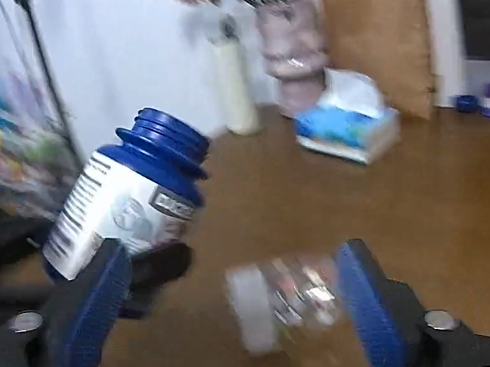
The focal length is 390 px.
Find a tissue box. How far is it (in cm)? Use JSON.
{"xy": [347, 134], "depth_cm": 56.5}
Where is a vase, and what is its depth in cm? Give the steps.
Position in the image: (294, 51)
Edge pixels: (265, 63), (324, 48)
Size in the image = sqrt((324 - 265)**2 + (63 - 48)**2) = 61 px
Real size ~ 12.3 cm
Depth = focal length * real size / size in the image = 390 * 12.3 / 61 = 78.6 cm
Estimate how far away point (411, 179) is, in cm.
49.1
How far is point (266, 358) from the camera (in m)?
0.30
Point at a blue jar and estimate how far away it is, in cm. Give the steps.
Position in the image: (135, 192)
Edge pixels: (79, 176), (181, 236)
Size in the image = sqrt((181 - 79)**2 + (236 - 176)**2) = 118 px
Real size ~ 5.7 cm
Depth = focal length * real size / size in the image = 390 * 5.7 / 118 = 18.8 cm
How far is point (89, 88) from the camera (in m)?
1.51
